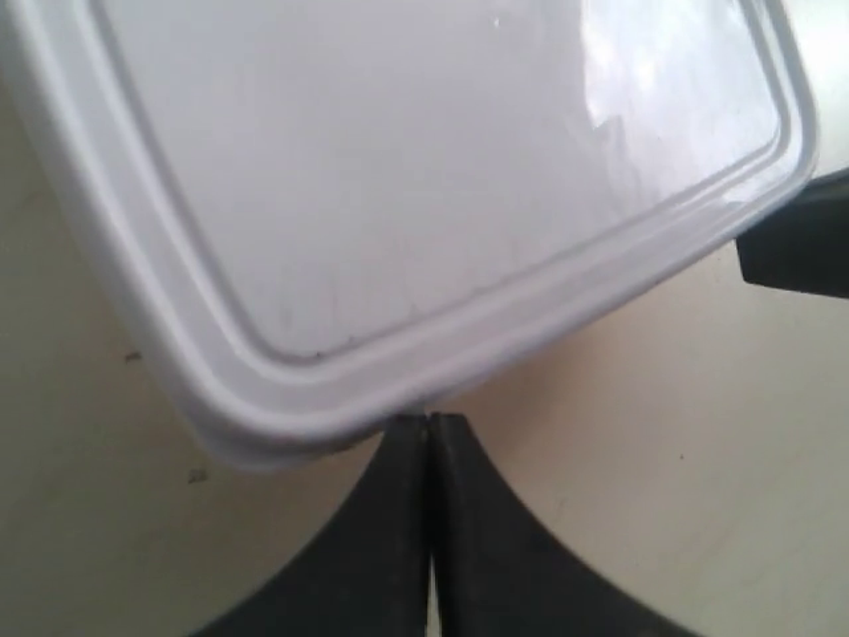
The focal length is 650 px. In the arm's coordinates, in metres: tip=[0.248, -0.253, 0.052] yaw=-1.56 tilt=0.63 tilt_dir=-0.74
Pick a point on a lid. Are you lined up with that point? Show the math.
Lid: at (438, 173)
Spot straight below the gripper: (319, 423)
Offset right in the image: about 0.012 m
Offset up in the image: about 0.061 m
Image right, in the arm's axes = (cos(yaw), sin(yaw)) = (cos(-1.56), sin(-1.56)) = (0.011, -1.000)
Image up, in the arm's axes = (-sin(yaw), cos(yaw)) = (1.000, 0.011)
Move = offset right * image right + offset up * image up = 0.012 * (0.011, -1.000) + 0.061 * (1.000, 0.011) = (0.061, -0.011) m
New position = tip + move = (0.248, -0.253) + (0.061, -0.011) = (0.309, -0.264) m
Length of the move = sqrt(0.061^2 + (-0.011)^2) = 0.062 m
Lined up (within 0.02 m)? 0.062 >= 0.02, so no
